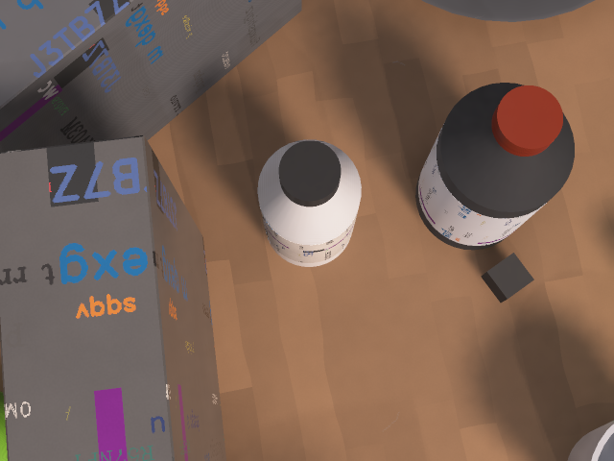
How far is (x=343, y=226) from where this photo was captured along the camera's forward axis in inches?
19.16

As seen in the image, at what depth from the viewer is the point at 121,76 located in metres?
0.485

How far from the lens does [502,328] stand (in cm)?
56.6

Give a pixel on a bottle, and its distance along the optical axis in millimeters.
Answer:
[494, 164], 449 millimeters

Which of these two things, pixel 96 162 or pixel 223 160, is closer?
pixel 96 162

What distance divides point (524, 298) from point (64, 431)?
317 millimetres

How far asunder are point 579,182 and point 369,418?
0.194 metres

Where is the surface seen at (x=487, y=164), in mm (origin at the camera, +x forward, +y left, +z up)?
(452, -87, 31)

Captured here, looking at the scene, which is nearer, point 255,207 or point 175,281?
point 175,281

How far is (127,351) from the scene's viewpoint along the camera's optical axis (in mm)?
348

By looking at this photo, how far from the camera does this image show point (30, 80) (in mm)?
422

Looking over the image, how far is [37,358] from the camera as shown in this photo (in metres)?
0.348

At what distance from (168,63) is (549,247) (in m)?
0.253

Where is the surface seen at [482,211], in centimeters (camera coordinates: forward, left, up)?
(47.8, -8.9, 0.9)

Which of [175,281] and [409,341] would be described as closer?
[175,281]

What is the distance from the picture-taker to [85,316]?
351mm

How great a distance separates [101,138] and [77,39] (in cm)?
11.2

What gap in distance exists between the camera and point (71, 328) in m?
0.350
